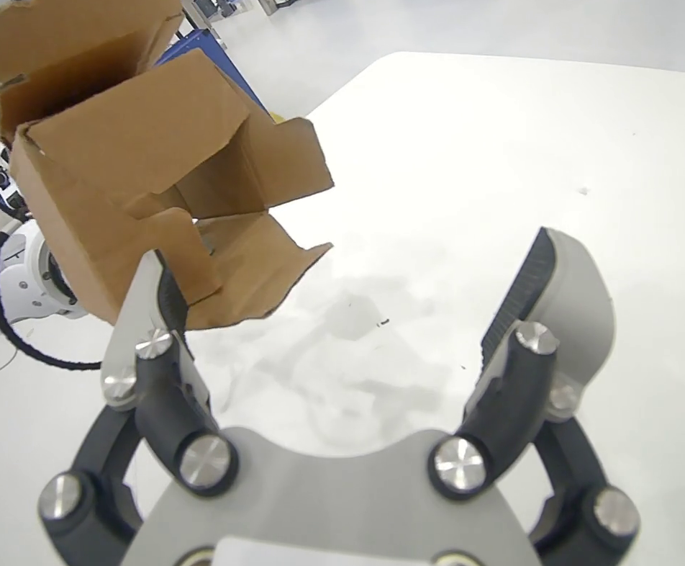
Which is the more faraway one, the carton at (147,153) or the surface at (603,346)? the carton at (147,153)
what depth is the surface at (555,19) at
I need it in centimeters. 159.8 cm
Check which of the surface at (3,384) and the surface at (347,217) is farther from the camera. the surface at (3,384)
